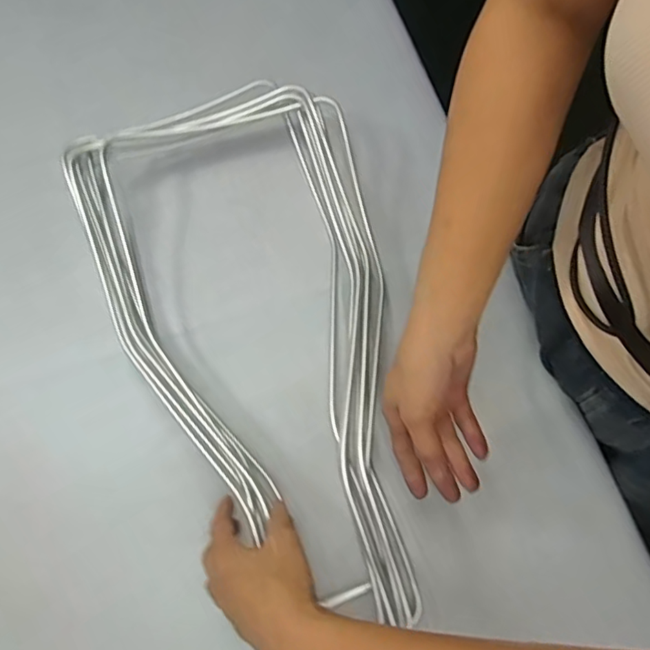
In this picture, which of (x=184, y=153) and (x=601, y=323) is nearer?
(x=601, y=323)

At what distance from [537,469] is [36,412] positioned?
46.8cm

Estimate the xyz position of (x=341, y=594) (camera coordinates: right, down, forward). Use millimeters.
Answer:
(14, 225, 453)

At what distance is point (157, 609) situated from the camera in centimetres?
45.7

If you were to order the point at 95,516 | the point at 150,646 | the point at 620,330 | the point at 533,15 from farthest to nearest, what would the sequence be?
1. the point at 95,516
2. the point at 150,646
3. the point at 620,330
4. the point at 533,15

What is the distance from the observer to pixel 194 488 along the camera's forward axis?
48.7cm

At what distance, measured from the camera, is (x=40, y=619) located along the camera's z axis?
0.48 metres

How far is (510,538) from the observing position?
463mm

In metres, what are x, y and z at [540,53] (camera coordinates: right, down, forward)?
(0.123, -0.155, 0.310)

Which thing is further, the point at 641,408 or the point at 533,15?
the point at 641,408

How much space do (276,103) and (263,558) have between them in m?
0.42

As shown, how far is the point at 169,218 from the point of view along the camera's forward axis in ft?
1.89

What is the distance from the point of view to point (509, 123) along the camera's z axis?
1.071ft

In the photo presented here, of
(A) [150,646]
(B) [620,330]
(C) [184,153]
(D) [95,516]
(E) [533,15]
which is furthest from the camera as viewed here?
(C) [184,153]

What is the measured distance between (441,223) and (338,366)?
0.625 feet

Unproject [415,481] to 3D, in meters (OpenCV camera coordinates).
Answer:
(0.070, 0.122, 0.422)

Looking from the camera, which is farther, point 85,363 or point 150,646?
point 85,363

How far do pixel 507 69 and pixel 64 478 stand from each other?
1.625 feet

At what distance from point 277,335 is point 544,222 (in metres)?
0.26

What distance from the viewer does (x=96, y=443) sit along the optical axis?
1.682 ft

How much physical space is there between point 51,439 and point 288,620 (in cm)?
32.3

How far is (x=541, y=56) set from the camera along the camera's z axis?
311 millimetres

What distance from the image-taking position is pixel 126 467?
50.4 centimetres
